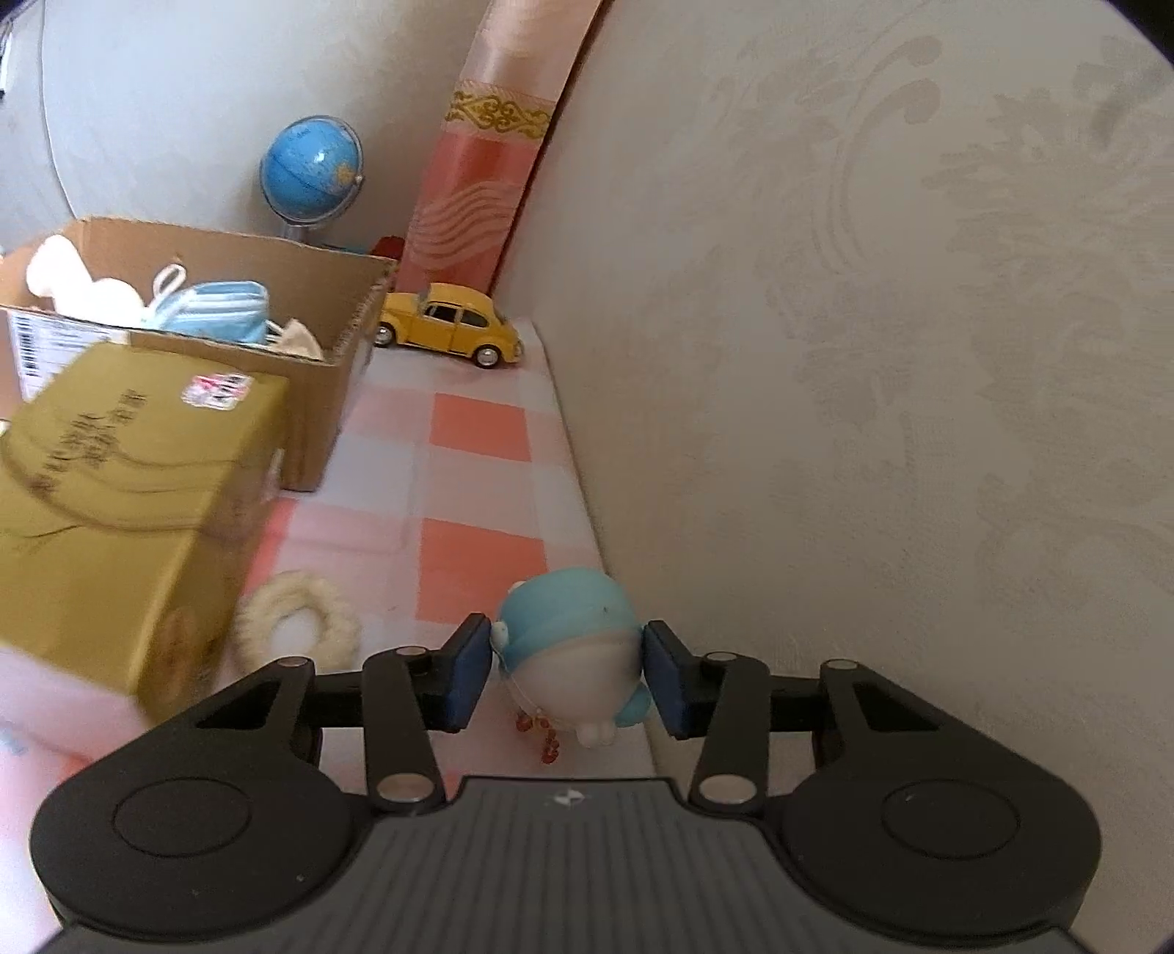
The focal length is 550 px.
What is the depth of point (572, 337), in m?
0.373
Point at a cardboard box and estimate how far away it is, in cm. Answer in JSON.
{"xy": [332, 293], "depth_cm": 27.5}
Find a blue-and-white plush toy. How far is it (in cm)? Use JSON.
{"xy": [569, 630], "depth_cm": 13.4}
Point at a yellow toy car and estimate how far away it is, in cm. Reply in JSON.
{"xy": [454, 319], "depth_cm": 34.4}
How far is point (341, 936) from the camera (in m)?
0.032
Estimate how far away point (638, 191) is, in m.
0.308
